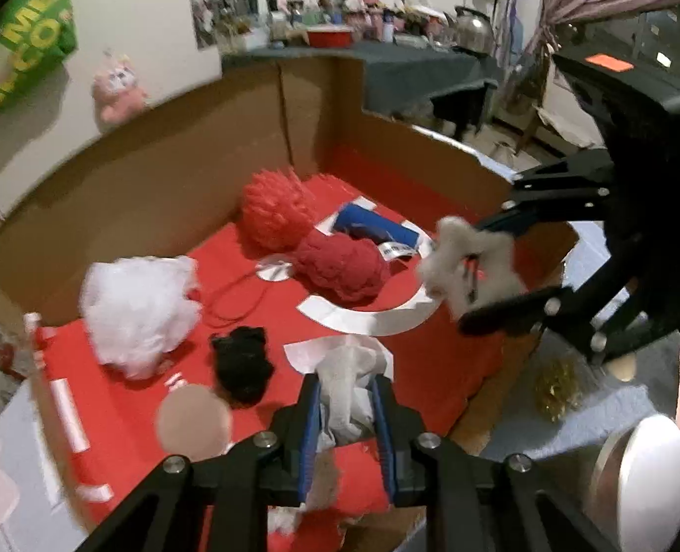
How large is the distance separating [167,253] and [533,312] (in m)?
0.271

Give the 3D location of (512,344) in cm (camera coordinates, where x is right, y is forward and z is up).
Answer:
(12.0, 18.2, -4.5)

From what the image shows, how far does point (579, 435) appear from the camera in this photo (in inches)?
6.00

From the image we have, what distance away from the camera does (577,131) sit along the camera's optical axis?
4.852 feet

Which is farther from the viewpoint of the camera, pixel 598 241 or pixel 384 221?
pixel 598 241

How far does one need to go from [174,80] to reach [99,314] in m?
1.129

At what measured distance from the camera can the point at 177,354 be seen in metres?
0.195

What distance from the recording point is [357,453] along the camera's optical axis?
0.154 meters

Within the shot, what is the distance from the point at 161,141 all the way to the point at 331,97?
6.81 inches

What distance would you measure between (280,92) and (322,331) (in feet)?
0.682

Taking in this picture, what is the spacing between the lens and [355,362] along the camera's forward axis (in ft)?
0.376

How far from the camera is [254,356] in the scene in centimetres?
16.4

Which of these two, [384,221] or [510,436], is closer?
[510,436]

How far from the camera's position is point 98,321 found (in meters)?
0.150

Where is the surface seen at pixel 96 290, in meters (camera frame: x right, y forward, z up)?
(-0.162, 0.154, -0.005)

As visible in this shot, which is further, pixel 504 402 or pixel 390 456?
pixel 504 402

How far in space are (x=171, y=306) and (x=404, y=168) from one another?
0.787 ft

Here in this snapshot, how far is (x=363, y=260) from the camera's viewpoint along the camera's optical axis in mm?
209

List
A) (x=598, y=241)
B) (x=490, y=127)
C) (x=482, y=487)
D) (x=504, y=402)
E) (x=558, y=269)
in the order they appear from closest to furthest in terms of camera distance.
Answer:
(x=482, y=487) < (x=504, y=402) < (x=558, y=269) < (x=598, y=241) < (x=490, y=127)

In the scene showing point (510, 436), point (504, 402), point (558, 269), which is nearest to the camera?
point (504, 402)

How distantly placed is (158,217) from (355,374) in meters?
0.204

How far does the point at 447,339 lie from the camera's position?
0.665ft

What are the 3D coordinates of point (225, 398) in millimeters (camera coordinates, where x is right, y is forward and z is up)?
(-75, 175, -78)
